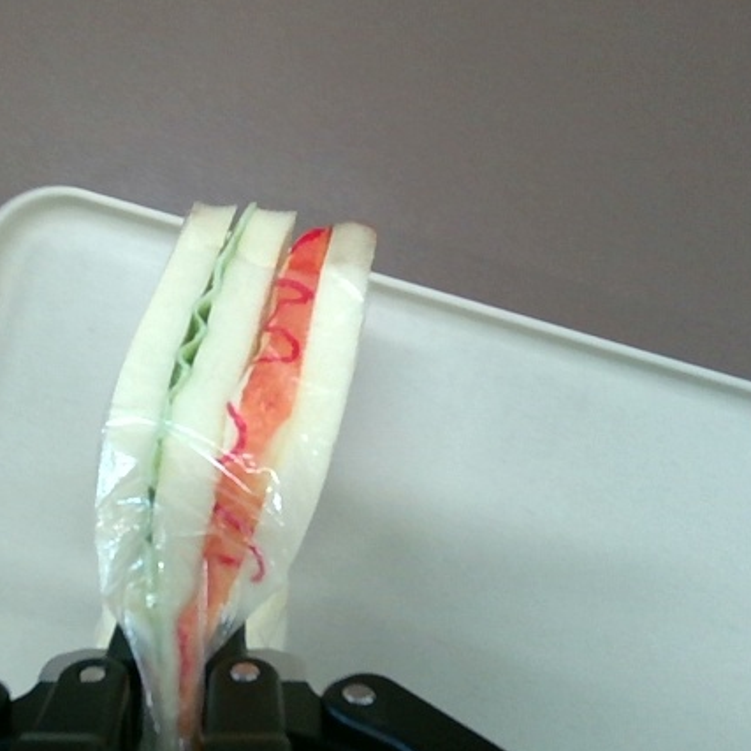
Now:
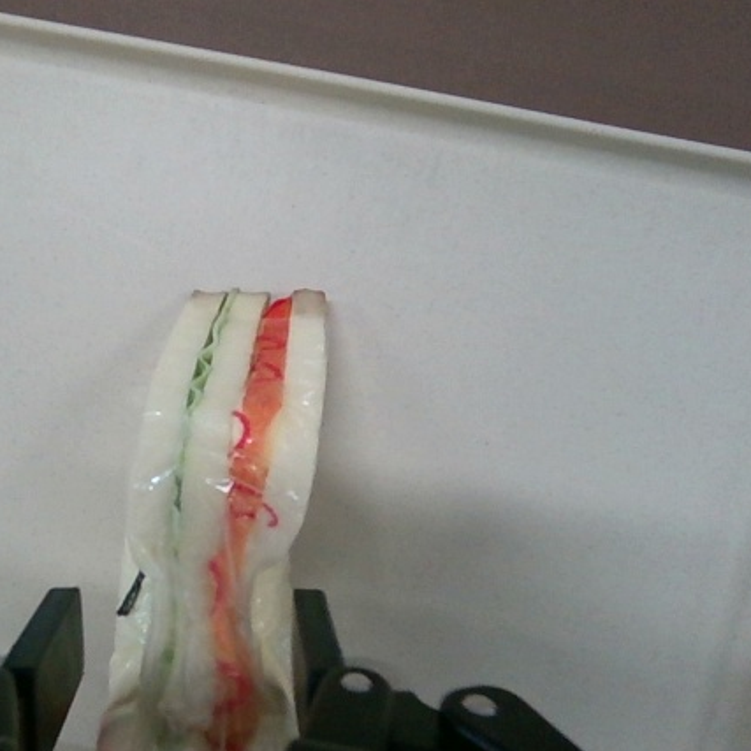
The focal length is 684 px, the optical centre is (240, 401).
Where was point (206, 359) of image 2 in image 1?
moved
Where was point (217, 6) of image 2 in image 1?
[395, 230]
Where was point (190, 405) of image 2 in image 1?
moved
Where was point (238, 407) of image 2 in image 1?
moved
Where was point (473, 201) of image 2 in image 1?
[612, 423]
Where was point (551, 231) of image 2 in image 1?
[679, 455]
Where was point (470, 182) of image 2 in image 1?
[610, 406]
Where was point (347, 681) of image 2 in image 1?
on the gripper
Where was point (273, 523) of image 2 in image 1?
moved
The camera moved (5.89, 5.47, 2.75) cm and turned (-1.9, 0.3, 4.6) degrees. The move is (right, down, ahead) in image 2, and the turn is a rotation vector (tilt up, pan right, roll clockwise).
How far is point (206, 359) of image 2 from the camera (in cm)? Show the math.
In image 1: it moved, so can't triangulate
Depth by eye ≈ 17.6 cm
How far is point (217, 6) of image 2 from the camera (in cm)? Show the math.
In image 1: (395, 230)
Lens distortion: small
Corrected for the turn = (395, 230) rotated by (1.9, -0.3, -4.6) degrees = (377, 194)
Disparity in y = 194 - 6 = 188 px
Pixels from centre = 194 - 401 = -207 px
Depth = (focal length × move down - pixels from centre × move ahead) / disparity = (684 × 5.47 - (-207) × 2.75) / 188 = (3741.48 - (-569.25)) / 188 = 4310.73 / 188 = 22.9 cm
